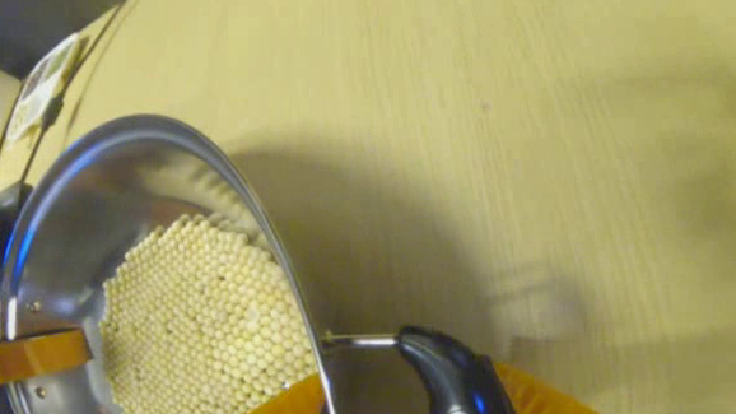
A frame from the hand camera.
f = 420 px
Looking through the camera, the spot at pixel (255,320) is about 0.202m away.
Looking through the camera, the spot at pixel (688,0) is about 0.164m away.
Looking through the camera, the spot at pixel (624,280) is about 0.145m away.
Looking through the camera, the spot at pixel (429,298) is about 0.175m away.
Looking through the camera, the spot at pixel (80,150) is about 0.189m away.
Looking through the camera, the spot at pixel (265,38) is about 0.273m away.
